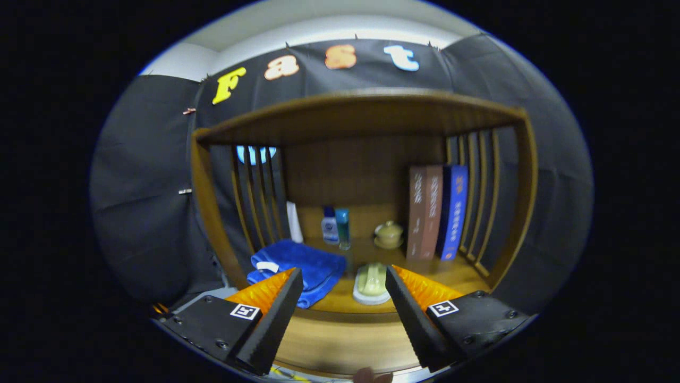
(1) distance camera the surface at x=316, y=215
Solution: 57.2cm
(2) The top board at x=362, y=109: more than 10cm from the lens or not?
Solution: yes
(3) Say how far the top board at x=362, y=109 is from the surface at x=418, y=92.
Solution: 8.3cm
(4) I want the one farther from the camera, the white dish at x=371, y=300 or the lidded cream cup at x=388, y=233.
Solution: the lidded cream cup
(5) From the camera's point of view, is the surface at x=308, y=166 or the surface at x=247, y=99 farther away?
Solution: the surface at x=247, y=99
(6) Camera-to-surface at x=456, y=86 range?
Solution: 69.9cm
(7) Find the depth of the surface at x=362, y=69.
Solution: 74.6cm
